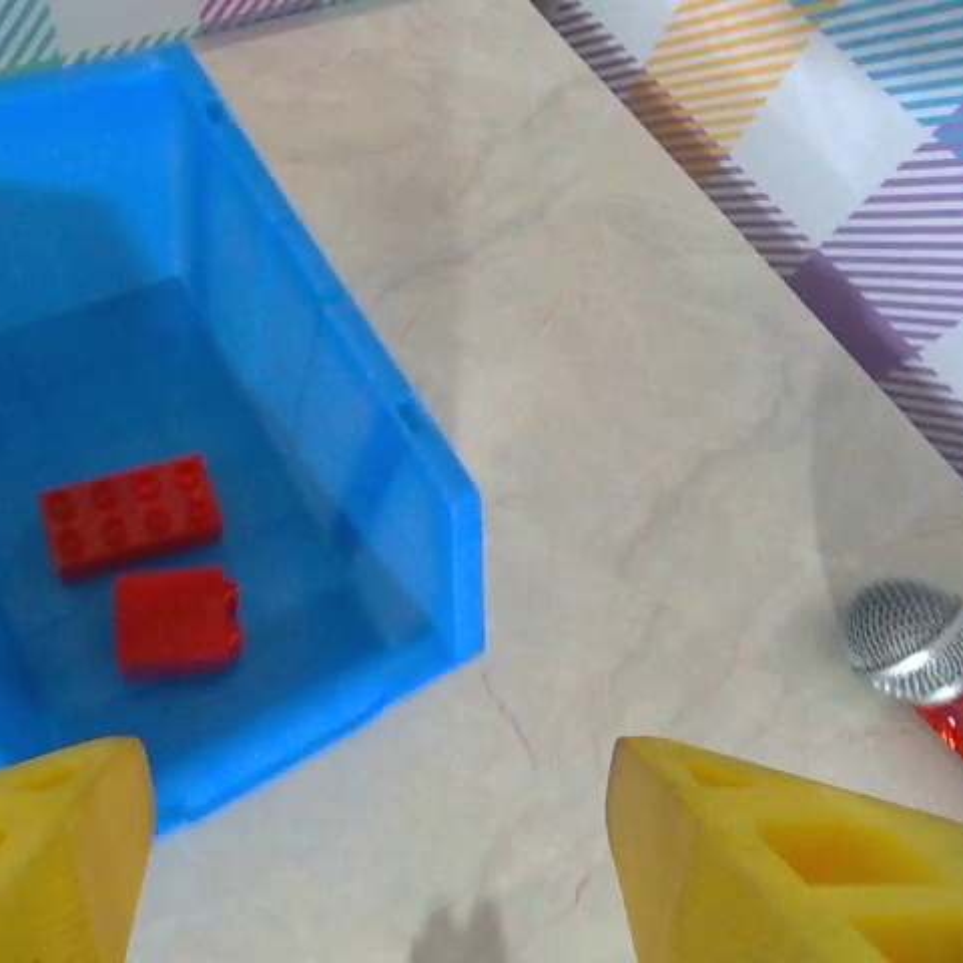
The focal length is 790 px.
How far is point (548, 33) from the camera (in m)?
0.519
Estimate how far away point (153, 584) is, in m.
0.278
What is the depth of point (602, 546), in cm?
35.8
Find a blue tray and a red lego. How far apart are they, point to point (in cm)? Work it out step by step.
Blue tray: at (19, 289), depth ≈ 33.2 cm
Red lego: at (157, 510), depth ≈ 30.2 cm
Difference across the image ≈ 11.4 cm
Depth difference = 33.2 − 30.2 = 3.0 cm
Total distance = √(difference across the image² + depth difference²) = √(11.4² + 3.0²) = 11.8 cm
